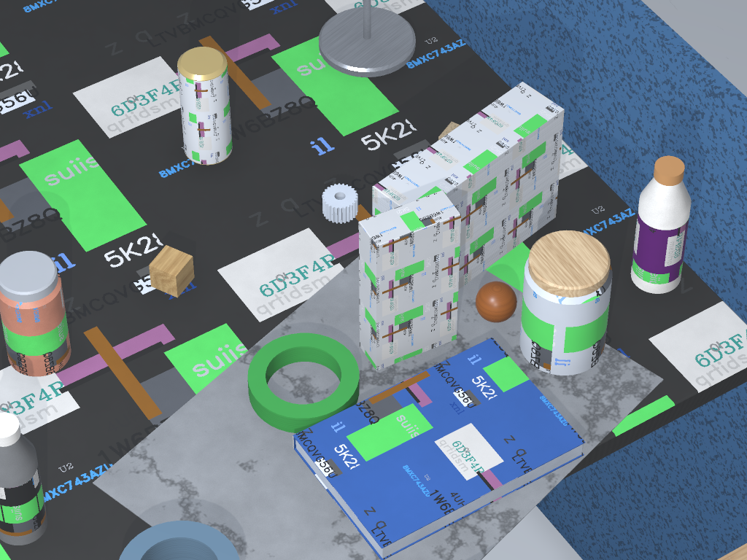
Question: Give the depth of the spot at pixel [633, 198] relative to the camera. Give it in m. Return JSON.
Answer: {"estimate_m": 2.81}

Question: Say the depth of the jar seen at [565, 302]. Give it in m. Return JSON.
Answer: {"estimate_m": 2.35}

Question: Find the depth of the cube seen at [171, 271]. Give it in m. Return JSON.
Answer: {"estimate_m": 2.49}

Question: How far does the camera sit from the book seen at [438, 447] in m? Return JSON.
Answer: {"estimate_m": 2.35}

Question: how about the spot at pixel [393, 267], is it farther than 3 m from the camera
Return JSON.
Answer: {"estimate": false}

Question: The spot at pixel [586, 57] and the spot at pixel [8, 472]: which one is nearer to the camera? Return JSON.
Answer: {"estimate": "spot at pixel [8, 472]"}

Question: For this image, determine the depth of the spot at pixel [192, 179]. Give it in m. Return JSON.
Answer: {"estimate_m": 2.63}

Question: Please tell me the depth of the spot at pixel [33, 321] as seen from the camera. Give it in m. Return JSON.
Answer: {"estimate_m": 2.37}

